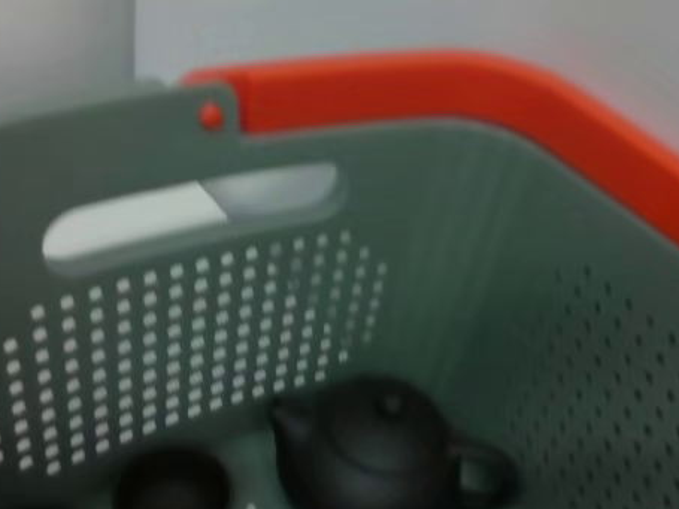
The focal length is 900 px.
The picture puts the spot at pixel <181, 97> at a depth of 0.287 metres.
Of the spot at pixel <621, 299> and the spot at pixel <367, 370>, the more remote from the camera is the spot at pixel <367, 370>.
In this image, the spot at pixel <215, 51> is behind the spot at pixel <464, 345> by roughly 0.105 metres.
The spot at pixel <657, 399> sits 0.328 metres from the camera.
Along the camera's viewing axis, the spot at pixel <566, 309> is 0.353 metres out.
